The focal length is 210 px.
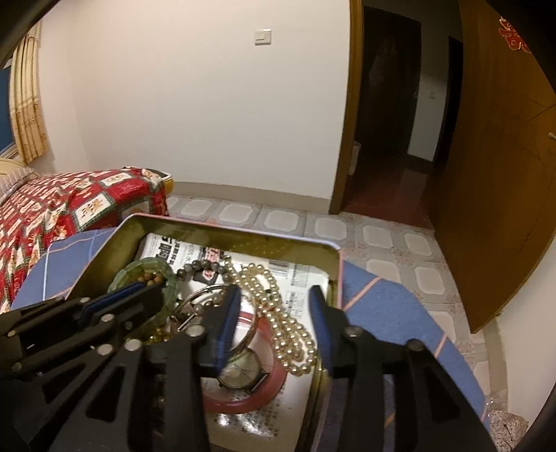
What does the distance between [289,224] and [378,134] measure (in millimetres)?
1979

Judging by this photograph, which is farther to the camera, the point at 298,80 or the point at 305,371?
the point at 298,80

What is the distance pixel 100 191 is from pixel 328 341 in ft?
1.62

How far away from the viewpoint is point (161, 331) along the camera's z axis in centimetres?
12.6

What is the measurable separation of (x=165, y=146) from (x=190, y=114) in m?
0.32

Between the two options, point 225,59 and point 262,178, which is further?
point 262,178

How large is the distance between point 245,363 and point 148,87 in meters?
1.56

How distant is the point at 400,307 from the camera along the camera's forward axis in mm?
151

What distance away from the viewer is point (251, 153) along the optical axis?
1178 mm

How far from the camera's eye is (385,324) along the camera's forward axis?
0.14m

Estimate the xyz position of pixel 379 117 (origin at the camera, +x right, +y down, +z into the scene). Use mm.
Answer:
(1328, -1462, 2051)

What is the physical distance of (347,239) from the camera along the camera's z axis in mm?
1136

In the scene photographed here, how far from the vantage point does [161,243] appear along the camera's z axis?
0.641ft

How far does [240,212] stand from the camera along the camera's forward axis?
1329mm

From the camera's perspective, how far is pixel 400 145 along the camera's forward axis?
2.19 metres

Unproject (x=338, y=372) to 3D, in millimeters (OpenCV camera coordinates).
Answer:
(25, 50, 64)
